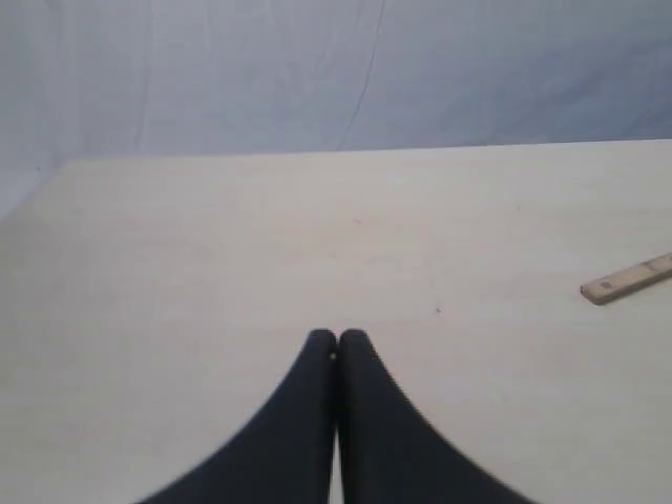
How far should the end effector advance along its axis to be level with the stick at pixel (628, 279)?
Around 278 mm forward.

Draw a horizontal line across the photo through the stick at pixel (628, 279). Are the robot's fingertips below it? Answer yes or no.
Yes.

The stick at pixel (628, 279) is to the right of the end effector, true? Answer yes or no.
Yes

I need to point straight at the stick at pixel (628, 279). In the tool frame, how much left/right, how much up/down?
Shift 235 mm right and 114 mm down.

